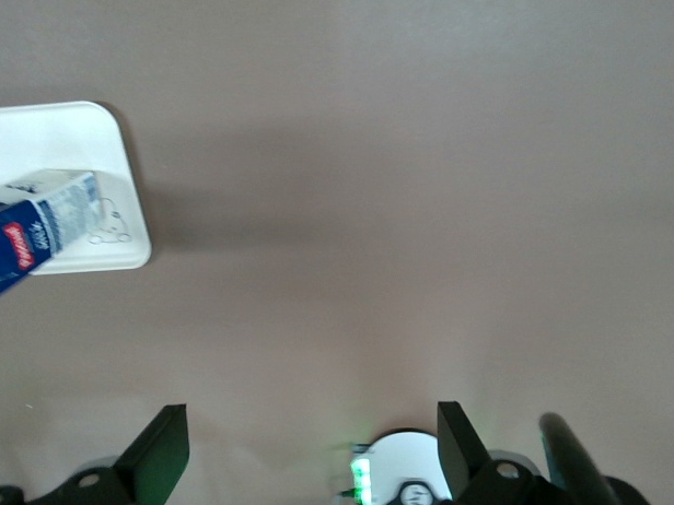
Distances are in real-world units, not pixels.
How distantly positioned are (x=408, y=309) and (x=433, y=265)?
7.7 centimetres

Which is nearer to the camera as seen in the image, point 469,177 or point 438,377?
point 469,177

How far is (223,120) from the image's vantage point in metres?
0.509

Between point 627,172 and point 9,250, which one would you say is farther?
point 627,172

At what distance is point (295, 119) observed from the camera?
1.661 feet

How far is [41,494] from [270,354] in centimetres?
57.5

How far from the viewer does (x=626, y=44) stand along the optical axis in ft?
1.507

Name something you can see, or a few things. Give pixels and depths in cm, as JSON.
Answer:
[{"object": "milk", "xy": [37, 233], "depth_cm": 44.0}]

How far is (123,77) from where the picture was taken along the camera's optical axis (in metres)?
0.494

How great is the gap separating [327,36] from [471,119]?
0.190m

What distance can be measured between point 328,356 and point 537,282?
31.9 centimetres

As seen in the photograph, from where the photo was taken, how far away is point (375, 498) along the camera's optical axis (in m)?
0.635

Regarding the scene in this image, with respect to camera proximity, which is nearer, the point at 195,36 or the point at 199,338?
the point at 195,36

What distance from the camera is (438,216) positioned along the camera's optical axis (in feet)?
1.797

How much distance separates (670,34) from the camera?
454 millimetres

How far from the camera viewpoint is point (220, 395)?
68.3cm

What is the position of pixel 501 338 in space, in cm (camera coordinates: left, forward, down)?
(-24.3, 61.9, 12.7)

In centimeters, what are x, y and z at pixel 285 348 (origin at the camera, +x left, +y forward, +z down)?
(7.8, 64.0, 14.5)
